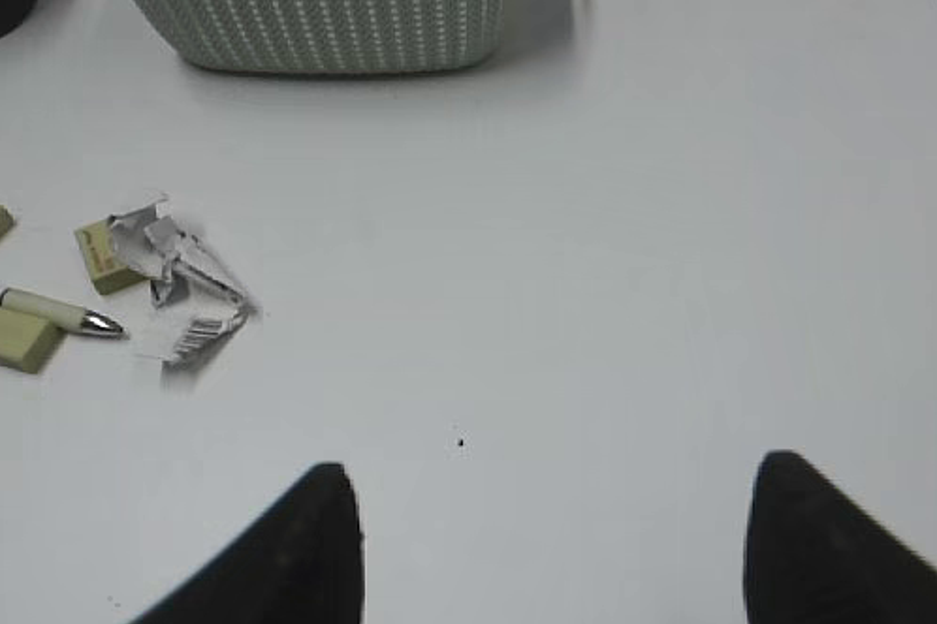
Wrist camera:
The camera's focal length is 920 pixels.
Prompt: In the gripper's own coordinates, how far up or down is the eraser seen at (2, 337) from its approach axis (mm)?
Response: 85 millimetres down

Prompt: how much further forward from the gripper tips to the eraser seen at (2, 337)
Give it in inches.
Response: 10.0 inches

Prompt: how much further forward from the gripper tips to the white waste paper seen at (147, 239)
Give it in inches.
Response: 11.0 inches

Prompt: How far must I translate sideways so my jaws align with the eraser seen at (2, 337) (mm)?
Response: 224 millimetres to the left

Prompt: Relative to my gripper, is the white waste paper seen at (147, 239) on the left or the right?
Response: Left

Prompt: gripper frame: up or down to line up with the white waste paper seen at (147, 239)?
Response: Down

